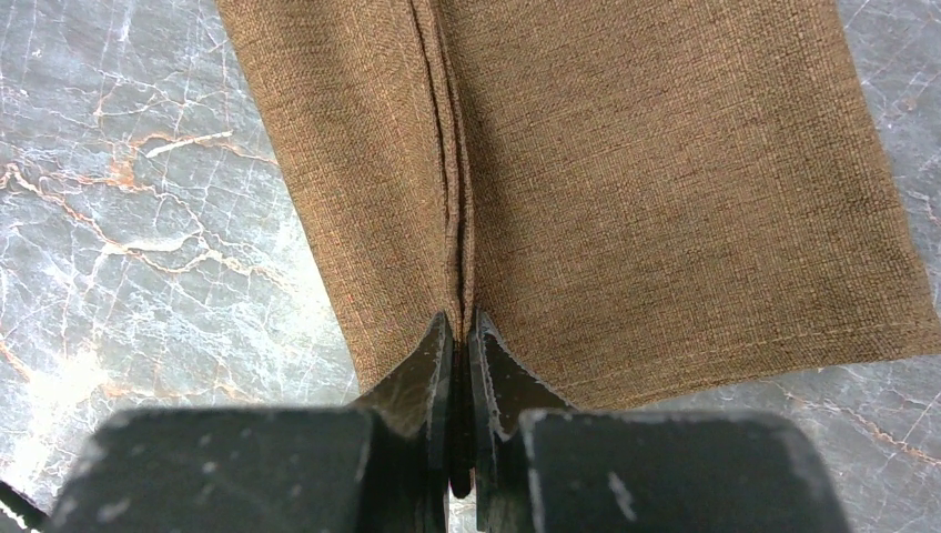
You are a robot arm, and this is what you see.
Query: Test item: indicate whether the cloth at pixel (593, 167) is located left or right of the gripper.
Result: Right.
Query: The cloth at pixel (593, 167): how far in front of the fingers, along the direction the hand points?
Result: 0.035 meters.
